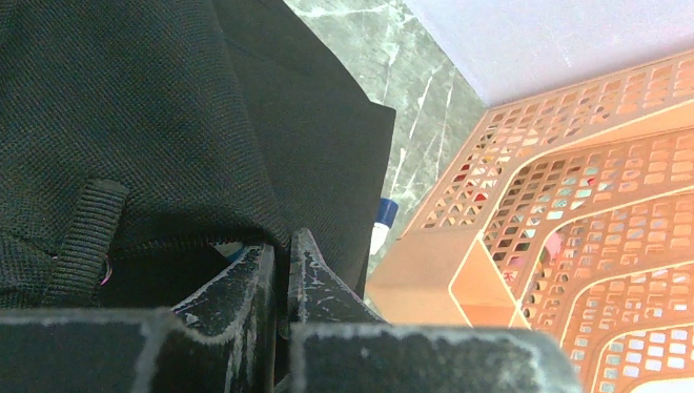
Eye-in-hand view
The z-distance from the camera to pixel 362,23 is 457 mm.
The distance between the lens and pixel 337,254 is 230 mm.
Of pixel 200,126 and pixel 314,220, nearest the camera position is pixel 200,126.
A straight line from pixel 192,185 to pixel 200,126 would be 19 mm long.
